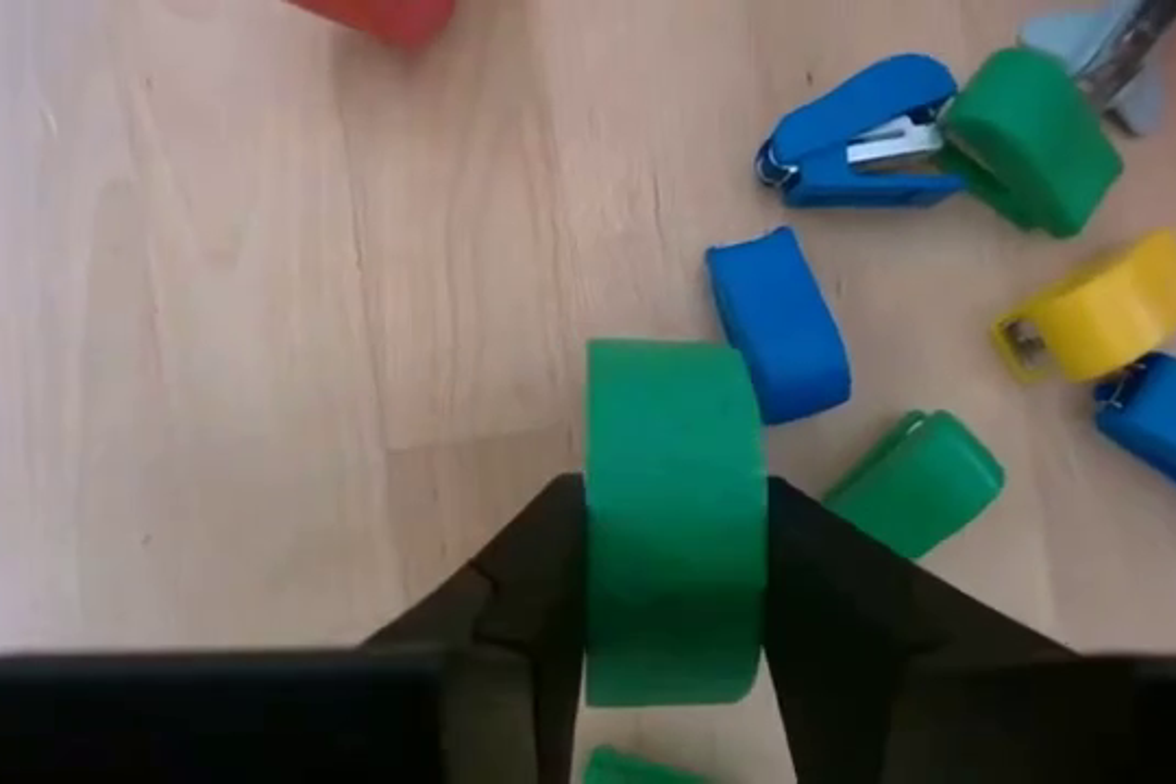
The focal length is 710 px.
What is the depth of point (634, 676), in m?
0.095
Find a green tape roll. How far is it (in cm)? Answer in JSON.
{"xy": [678, 460], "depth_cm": 9.4}
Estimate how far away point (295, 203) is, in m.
0.153
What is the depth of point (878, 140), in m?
0.141
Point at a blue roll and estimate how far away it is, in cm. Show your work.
Pixel: (774, 312)
Edge pixels: (741, 244), (818, 411)
Apparent size = √((818 - 741)² + (411 - 244)²) = 184 px
Real size ≈ 3.6 cm
Distance from the camera = focal length · real size / apparent size = 710 · 3.6 / 184 = 13.9 cm
